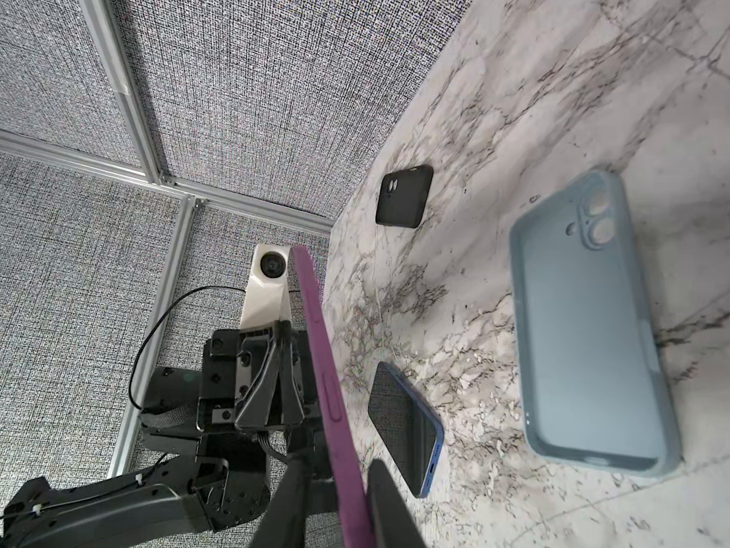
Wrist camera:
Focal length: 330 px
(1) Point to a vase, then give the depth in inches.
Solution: I don't see a vase.
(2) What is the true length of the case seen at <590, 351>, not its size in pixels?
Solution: 6.0 in
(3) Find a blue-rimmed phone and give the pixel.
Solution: <405, 430>
